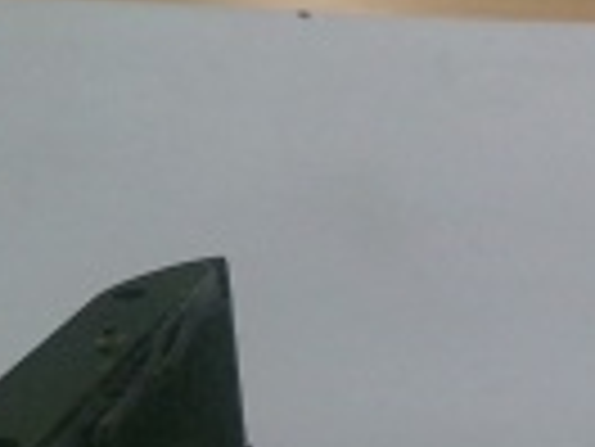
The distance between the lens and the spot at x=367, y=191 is 33.5 cm.
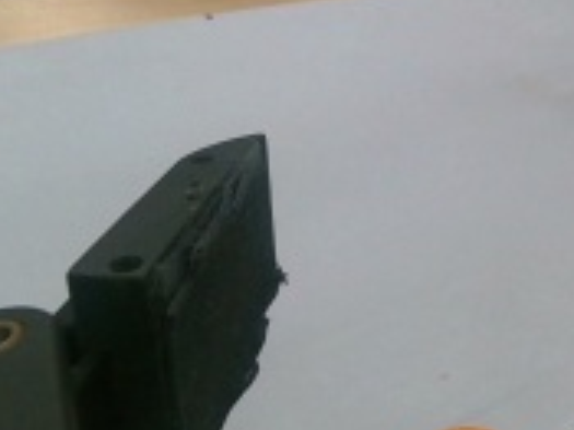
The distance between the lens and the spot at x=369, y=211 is 32.8 cm.
